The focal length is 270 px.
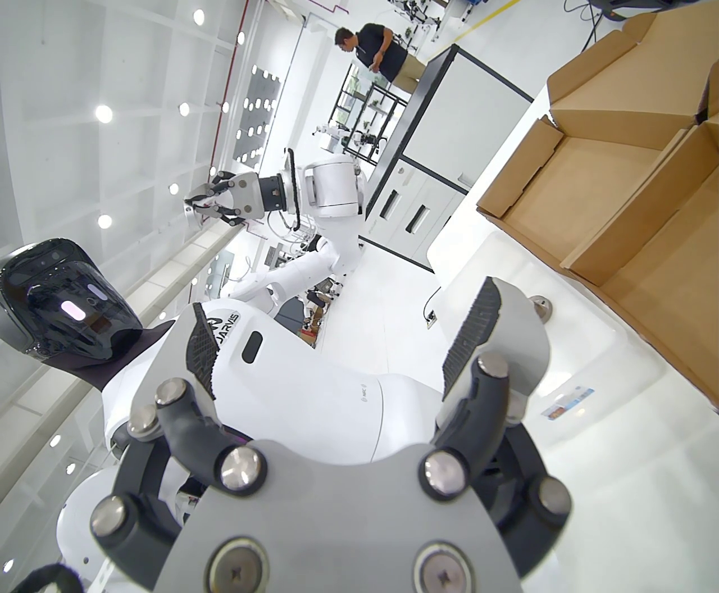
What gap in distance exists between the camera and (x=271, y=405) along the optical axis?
0.412m

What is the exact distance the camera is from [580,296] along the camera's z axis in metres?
0.377

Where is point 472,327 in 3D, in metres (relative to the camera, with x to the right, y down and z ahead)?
(0.043, 0.013, 0.090)

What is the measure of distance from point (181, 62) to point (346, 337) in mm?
5719

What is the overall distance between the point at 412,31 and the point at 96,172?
6.180 meters

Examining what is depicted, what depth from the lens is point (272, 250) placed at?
669.9 cm

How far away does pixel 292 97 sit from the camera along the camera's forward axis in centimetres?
607.0

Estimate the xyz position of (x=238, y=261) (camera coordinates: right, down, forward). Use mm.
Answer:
(-2635, -648, 6680)

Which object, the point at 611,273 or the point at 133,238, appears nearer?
the point at 611,273

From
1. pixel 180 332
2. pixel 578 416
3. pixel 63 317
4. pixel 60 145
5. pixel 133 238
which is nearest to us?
pixel 180 332

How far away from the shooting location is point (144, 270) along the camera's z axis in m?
5.760

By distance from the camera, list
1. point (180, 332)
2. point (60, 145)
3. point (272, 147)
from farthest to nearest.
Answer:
point (272, 147) → point (60, 145) → point (180, 332)

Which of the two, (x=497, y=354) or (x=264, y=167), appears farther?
(x=264, y=167)

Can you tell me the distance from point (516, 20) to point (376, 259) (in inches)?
126.44

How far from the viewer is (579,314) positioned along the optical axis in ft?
1.209

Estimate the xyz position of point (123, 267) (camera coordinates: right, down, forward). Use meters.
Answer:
(-4.332, -0.424, 5.227)

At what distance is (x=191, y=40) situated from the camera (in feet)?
15.199

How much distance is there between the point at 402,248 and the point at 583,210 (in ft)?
2.553

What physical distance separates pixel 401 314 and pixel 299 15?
6.937 meters

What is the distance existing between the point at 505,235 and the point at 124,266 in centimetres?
661.4

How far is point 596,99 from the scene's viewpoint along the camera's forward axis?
15.78 inches

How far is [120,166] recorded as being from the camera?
14.392 ft

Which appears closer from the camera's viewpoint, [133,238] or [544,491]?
[544,491]
